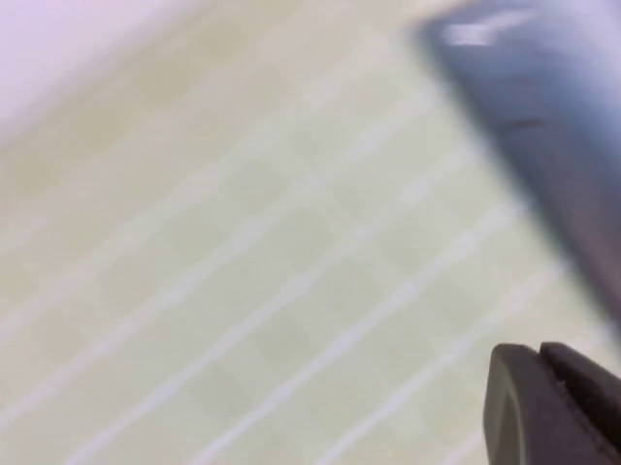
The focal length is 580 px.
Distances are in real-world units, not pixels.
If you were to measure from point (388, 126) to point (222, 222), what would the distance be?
0.125 m

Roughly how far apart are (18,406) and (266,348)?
0.142 meters

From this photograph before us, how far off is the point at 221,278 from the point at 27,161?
14.3 centimetres

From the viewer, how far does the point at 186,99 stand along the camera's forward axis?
379mm

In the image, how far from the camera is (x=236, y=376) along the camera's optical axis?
334mm

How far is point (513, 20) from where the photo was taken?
39.8cm

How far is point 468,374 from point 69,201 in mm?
261

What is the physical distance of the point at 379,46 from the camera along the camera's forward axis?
39.6cm

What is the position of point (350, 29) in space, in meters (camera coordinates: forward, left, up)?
(0.399, -0.027, 0.141)

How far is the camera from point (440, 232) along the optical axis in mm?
362

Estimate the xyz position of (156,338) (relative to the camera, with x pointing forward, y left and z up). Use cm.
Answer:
(33.9, 9.0, -6.0)

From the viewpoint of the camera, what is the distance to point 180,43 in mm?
389

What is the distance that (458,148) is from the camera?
0.376 meters

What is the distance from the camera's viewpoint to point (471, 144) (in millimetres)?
377

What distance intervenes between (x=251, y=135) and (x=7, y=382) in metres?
0.205

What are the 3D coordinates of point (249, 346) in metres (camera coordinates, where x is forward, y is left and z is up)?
(0.339, 0.036, -0.065)

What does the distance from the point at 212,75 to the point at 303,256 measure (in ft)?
0.448

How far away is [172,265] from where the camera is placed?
1.149 feet
